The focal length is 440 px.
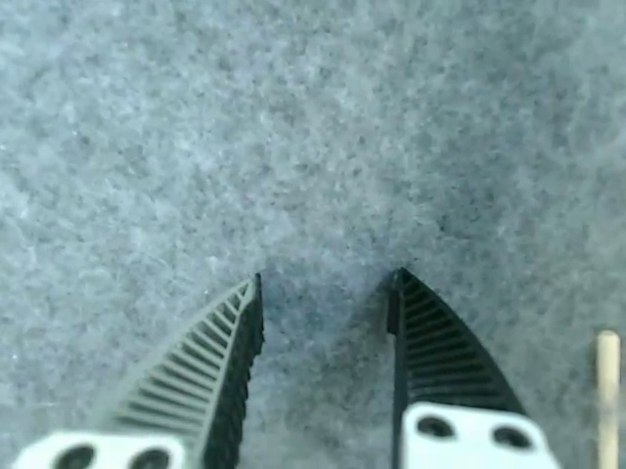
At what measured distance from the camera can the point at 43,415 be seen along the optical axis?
0.440 feet

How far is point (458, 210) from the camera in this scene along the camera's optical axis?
123mm

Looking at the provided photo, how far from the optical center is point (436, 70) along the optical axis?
0.371 ft

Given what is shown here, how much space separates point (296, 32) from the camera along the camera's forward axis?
11.0 cm

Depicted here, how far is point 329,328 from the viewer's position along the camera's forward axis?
0.131 metres

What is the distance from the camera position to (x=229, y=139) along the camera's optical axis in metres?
0.115

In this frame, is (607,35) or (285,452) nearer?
(607,35)

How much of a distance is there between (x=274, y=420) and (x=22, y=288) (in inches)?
3.25

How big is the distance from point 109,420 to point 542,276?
117 millimetres

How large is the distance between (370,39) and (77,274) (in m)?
0.100

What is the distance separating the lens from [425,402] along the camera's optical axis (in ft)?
0.263

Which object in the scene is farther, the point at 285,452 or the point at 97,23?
the point at 285,452

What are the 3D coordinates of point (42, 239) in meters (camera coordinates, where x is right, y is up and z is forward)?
(-0.073, -0.001, 0.120)

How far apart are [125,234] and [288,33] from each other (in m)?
0.068

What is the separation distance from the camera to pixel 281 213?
0.121 meters

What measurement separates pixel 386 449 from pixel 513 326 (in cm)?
5.6

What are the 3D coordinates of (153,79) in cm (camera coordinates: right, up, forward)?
(-4.0, 3.9, 11.1)

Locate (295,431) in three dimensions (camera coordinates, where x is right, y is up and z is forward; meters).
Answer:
(-0.006, -0.062, 0.141)

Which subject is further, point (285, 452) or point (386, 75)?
point (285, 452)

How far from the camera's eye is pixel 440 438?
74mm
